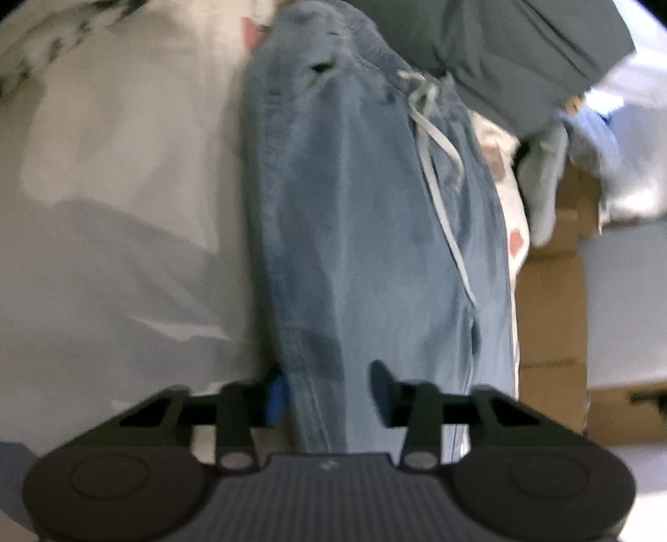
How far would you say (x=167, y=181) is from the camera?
0.405 feet

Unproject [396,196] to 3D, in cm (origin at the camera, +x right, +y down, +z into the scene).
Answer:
(5.3, -6.4, 25.9)

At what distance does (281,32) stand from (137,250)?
0.17 meters

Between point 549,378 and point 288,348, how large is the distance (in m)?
0.84

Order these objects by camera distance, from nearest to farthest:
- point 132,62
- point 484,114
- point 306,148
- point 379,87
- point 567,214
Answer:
point 132,62 < point 306,148 < point 379,87 < point 484,114 < point 567,214

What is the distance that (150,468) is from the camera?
4.7 centimetres

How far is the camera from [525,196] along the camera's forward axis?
572 mm

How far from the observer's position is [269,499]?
0.04 meters

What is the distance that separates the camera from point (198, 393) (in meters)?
0.12

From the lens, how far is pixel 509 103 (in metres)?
0.44

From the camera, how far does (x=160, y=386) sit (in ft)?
0.35

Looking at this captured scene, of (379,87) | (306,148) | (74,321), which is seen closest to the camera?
(74,321)

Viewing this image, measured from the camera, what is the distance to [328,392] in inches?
5.42

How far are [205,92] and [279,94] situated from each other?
42 mm

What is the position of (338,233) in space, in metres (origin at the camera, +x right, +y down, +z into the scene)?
(0.003, -0.023, 0.191)

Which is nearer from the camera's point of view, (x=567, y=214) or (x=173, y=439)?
(x=173, y=439)

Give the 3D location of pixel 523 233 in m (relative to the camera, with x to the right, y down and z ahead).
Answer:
(0.391, -0.084, 0.555)

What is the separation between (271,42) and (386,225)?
16.1cm

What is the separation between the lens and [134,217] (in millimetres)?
110

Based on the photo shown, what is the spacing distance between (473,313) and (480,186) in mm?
230

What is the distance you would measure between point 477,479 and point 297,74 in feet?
0.68

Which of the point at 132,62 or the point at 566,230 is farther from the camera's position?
the point at 566,230
